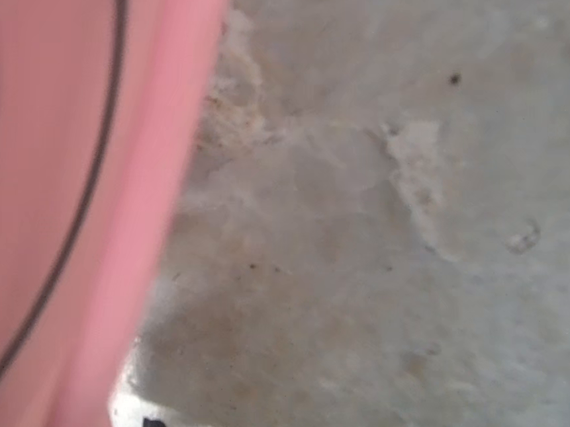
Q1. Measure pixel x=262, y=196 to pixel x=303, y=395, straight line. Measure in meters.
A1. roughly 0.040 meters

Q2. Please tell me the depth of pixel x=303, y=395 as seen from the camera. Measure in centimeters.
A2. Roughly 10.3 centimeters from the viewpoint.

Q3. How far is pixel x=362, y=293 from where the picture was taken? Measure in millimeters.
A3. Looks like 98 millimeters.

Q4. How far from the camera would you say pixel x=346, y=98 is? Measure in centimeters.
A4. It's 9.0 centimeters away.

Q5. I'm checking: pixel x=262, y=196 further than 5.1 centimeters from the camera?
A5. Yes.

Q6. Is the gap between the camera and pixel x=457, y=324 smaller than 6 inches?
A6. Yes.

